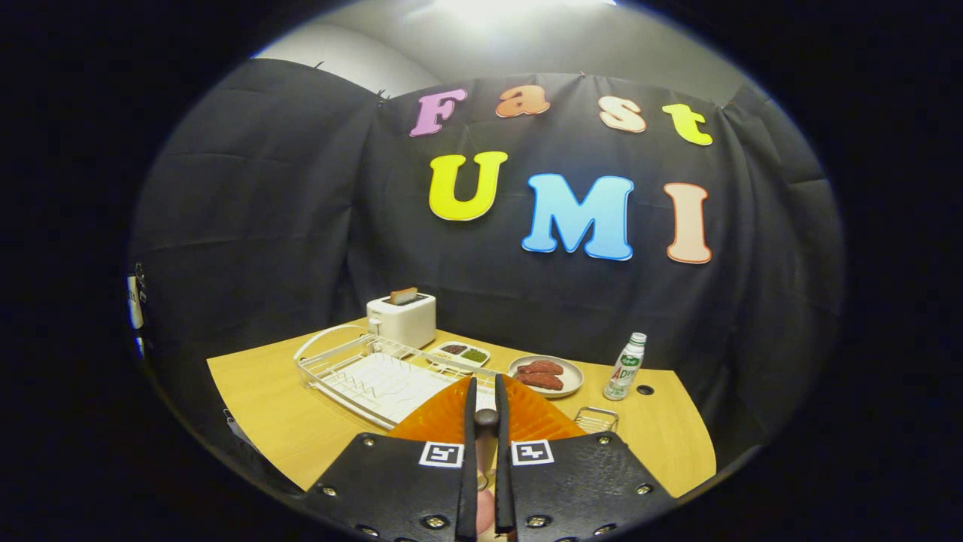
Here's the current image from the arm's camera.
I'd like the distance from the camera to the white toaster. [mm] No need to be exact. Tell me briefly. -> About 638 mm.
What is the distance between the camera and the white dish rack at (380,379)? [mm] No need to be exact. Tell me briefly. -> About 470 mm from the camera.
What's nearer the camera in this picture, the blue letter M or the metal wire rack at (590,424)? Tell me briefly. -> The nearer one is the metal wire rack.
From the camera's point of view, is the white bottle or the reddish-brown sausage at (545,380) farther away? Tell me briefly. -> The more distant is the reddish-brown sausage.
